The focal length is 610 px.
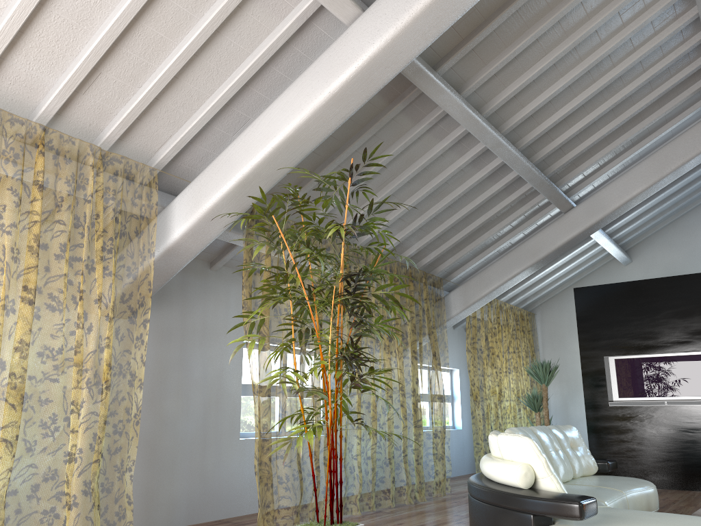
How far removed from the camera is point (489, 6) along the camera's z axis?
4.37 m

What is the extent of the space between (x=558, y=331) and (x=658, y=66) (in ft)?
17.5

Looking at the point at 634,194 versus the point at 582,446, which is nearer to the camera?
the point at 582,446

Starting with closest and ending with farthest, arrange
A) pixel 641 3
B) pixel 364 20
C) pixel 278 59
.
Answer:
1. pixel 364 20
2. pixel 278 59
3. pixel 641 3

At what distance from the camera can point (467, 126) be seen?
502 cm

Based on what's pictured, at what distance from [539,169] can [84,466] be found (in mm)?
6793

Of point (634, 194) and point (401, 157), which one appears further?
point (634, 194)

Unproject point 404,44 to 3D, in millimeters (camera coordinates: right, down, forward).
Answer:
(320, -1287, 3571)

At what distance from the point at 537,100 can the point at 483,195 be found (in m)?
1.33

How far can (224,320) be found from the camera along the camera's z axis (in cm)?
576

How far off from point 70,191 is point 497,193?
638cm

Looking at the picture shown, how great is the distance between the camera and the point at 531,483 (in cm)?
309

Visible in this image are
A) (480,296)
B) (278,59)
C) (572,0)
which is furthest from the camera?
(480,296)

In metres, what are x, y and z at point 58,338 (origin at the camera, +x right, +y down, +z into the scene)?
(-4.28, 1.11, 8.91)

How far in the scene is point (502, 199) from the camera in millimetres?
6862

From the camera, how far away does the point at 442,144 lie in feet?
18.0

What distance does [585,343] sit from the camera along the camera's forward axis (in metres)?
8.25

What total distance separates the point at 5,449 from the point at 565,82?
13.6m

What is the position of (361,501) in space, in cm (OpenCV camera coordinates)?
(15, 345, 878)

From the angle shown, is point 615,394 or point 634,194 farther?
point 615,394

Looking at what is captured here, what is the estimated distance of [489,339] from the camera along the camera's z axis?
1752 cm

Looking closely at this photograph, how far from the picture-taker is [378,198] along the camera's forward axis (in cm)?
579

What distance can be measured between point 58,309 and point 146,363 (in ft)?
15.9
